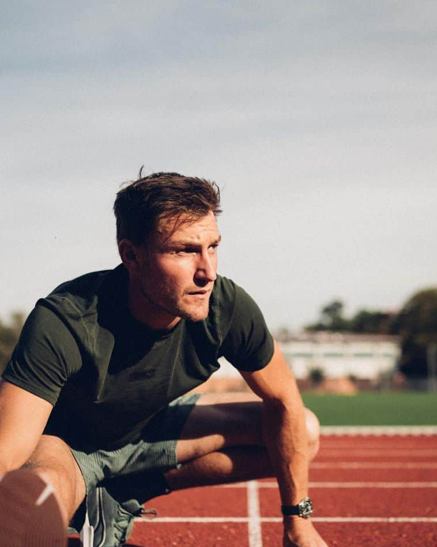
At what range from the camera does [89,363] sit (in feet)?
9.64

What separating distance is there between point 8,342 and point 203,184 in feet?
262

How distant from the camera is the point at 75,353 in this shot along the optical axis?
9.14ft

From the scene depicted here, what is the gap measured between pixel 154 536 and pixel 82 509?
106 cm

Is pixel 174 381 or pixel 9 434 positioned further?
pixel 174 381

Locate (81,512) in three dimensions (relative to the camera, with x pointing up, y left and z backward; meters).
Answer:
(-1.16, 0.67, -3.54)

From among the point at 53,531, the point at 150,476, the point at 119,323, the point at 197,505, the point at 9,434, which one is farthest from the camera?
the point at 197,505

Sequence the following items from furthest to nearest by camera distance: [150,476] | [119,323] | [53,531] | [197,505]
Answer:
[197,505] > [150,476] > [119,323] > [53,531]

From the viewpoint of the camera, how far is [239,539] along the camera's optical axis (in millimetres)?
4339

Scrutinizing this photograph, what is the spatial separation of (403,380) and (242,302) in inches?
3025

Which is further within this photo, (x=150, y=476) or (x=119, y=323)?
(x=150, y=476)

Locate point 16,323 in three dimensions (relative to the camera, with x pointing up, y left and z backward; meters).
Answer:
(-5.31, 21.42, -78.74)

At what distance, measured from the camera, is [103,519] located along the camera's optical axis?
11.6 feet

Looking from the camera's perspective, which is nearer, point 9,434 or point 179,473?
point 9,434

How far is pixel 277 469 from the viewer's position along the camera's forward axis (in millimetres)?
3458

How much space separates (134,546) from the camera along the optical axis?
4122 millimetres

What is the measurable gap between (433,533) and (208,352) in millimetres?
2241

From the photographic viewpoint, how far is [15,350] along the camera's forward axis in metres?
2.60

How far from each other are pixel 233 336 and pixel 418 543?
196 cm

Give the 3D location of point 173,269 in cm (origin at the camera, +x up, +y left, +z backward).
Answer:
(1, 17, -288)

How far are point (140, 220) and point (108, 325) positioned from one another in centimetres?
44

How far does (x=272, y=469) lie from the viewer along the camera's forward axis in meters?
3.80

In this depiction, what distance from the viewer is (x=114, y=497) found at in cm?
370
